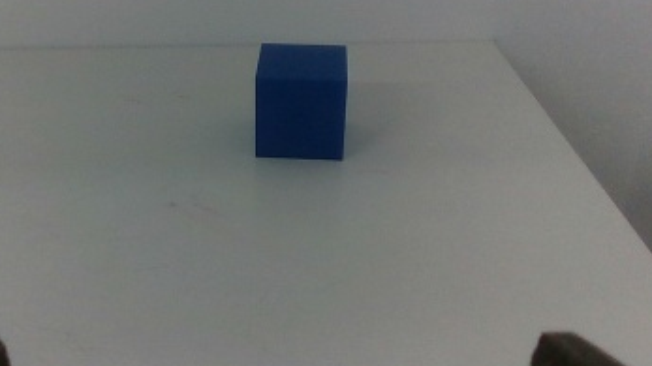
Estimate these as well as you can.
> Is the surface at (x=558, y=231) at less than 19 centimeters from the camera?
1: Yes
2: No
2
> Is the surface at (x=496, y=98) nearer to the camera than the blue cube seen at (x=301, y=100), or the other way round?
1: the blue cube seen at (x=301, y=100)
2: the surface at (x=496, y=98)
1
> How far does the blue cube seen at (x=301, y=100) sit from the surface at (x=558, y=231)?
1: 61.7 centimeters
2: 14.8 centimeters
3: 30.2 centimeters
2
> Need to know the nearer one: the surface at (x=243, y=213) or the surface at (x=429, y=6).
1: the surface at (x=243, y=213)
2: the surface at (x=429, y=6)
1
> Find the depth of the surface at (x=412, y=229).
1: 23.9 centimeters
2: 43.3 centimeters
2
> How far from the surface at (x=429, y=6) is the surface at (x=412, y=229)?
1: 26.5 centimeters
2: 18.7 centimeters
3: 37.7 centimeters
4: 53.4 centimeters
1
